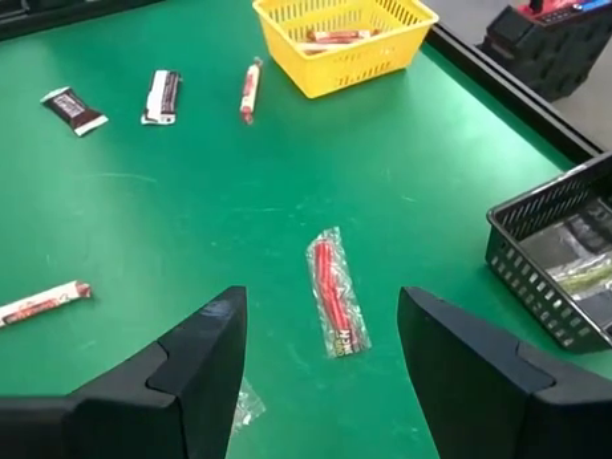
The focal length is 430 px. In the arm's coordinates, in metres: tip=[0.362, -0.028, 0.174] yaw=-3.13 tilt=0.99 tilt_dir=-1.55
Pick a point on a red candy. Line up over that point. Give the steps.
Red candy: at (333, 292)
Where the gripper would land: (319, 447)
Offset right in the picture ≈ 0.014 m
Offset up in the picture ≈ 0.101 m
Picture right, in the arm's axes = (cos(yaw), sin(yaw)) = (cos(-3.13), sin(-3.13)) = (-1.000, -0.012)
Picture up, in the arm's axes = (-sin(yaw), cos(yaw)) = (0.012, -1.000)
Move = offset right × picture right + offset up × picture up = 0.014 × (-1.000, -0.012) + 0.101 × (0.012, -1.000) = (-0.013, -0.101) m
New position = tip + move = (0.362, -0.028) + (-0.013, -0.101) = (0.349, -0.129) m
Length of the move = √((-0.013)² + (-0.101)²) = 0.102 m
Lined up before moving (within 0.02 m)? 0.102 ≥ 0.02, so no
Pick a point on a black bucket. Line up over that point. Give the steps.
Black bucket: at (607, 252)
Where the gripper would land: (319, 447)
Offset right in the picture ≈ 0.223 m
Offset up in the picture ≈ 0.131 m
Picture right, in the arm's axes = (cos(yaw), sin(yaw)) = (cos(-3.13), sin(-3.13)) = (-1.000, -0.012)
Picture up, in the arm's axes = (-sin(yaw), cos(yaw)) = (0.012, -1.000)
Move = offset right × picture right + offset up × picture up = 0.223 × (-1.000, -0.012) + 0.131 × (0.012, -1.000) = (-0.221, -0.134) m
New position = tip + move = (0.362, -0.028) + (-0.221, -0.134) = (0.141, -0.162) m
Length of the move = √((-0.221)² + (-0.134)²) = 0.258 m
Lined up before moving (within 0.02 m)? 0.258 ≥ 0.02, so no
